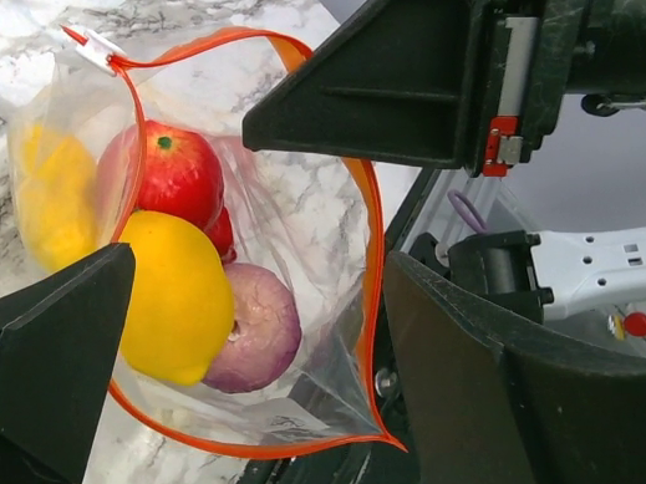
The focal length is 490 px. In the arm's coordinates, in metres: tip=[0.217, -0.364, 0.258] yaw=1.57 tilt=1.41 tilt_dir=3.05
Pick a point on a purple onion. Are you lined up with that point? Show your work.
Purple onion: at (265, 327)
Spot straight below the gripper: (156, 330)
Gap right in the image ~ 0.068 m
Gap up in the image ~ 0.015 m
Image right, in the arm's axes = (cos(yaw), sin(yaw)) = (cos(1.57), sin(1.57)) = (0.001, 1.000)
Image up, in the arm's axes = (-sin(yaw), cos(yaw)) = (-1.000, 0.001)
Move = gap right * image right + gap up * image up = 0.068 * (0.001, 1.000) + 0.015 * (-1.000, 0.001) = (-0.015, 0.068) m
Goal = tip + move = (0.217, -0.364) + (-0.015, 0.068) = (0.202, -0.296) m
Length of the move = sqrt((-0.015)**2 + 0.068**2) = 0.070 m
Lined up (within 0.02 m)? 0.070 >= 0.02, so no
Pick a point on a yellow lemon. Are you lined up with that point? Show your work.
Yellow lemon: at (172, 297)
Spot straight below the gripper: (156, 330)
Gap right in the image ~ 0.004 m
Gap up in the image ~ 0.014 m
Image right, in the arm's axes = (cos(yaw), sin(yaw)) = (cos(1.57), sin(1.57)) = (0.001, 1.000)
Image up, in the arm's axes = (-sin(yaw), cos(yaw)) = (-1.000, 0.001)
Move = gap right * image right + gap up * image up = 0.004 * (0.001, 1.000) + 0.014 * (-1.000, 0.001) = (-0.014, 0.004) m
Goal = tip + move = (0.217, -0.364) + (-0.014, 0.004) = (0.203, -0.360) m
Length of the move = sqrt((-0.014)**2 + 0.004**2) = 0.015 m
Lined up (within 0.02 m)? 0.015 < 0.02, so yes
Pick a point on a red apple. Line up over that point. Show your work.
Red apple: at (172, 173)
Spot straight below the gripper: (156, 330)
Gap right in the image ~ 0.002 m
Gap up in the image ~ 0.089 m
Image right, in the arm's axes = (cos(yaw), sin(yaw)) = (cos(1.57), sin(1.57)) = (0.001, 1.000)
Image up, in the arm's axes = (-sin(yaw), cos(yaw)) = (-1.000, 0.001)
Move = gap right * image right + gap up * image up = 0.002 * (0.001, 1.000) + 0.089 * (-1.000, 0.001) = (-0.089, 0.002) m
Goal = tip + move = (0.217, -0.364) + (-0.089, 0.002) = (0.128, -0.362) m
Length of the move = sqrt((-0.089)**2 + 0.002**2) = 0.089 m
Lined up already (within 0.02 m)? 0.089 >= 0.02, so no
